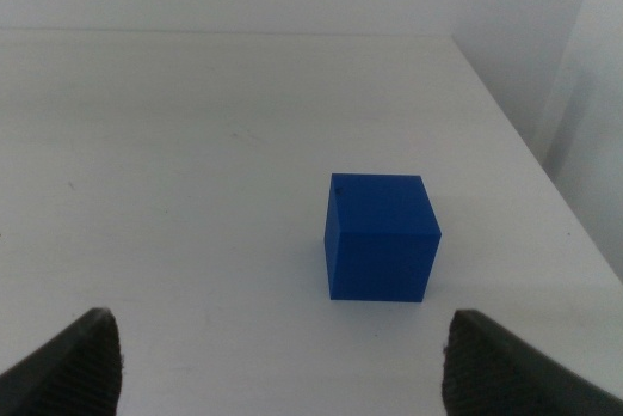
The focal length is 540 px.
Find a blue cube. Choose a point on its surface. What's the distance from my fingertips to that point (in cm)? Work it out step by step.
Where the fingertips would meet: at (287, 343), depth ~ 11.9 cm
Blue cube: at (381, 237), depth ~ 27.3 cm
Forward = object depth - fingertip depth = 27.3 - 11.9 = 15.4 cm
Right of the fingertips ~ 5.6 cm
Down from the fingertips ~ -1.3 cm
Straight-line distance = sqrt(forward**2 + right**2 + down**2) = sqrt(15.4**2 + 5.6**2 + (-1.3)**2) = 16.4 cm
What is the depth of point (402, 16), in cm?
60.0
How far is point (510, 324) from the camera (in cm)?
29.6
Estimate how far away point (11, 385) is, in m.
0.08
